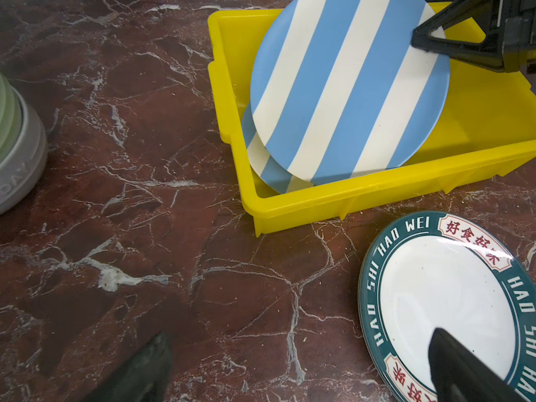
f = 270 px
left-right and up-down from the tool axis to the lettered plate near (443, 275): 0.169 metres to the right, 0.133 metres down
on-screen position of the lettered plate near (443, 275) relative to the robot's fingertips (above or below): above
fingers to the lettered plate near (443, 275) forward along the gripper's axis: 0.170 metres
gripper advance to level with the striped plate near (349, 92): 0.225 metres
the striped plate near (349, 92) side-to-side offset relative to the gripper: 0.054 metres to the right
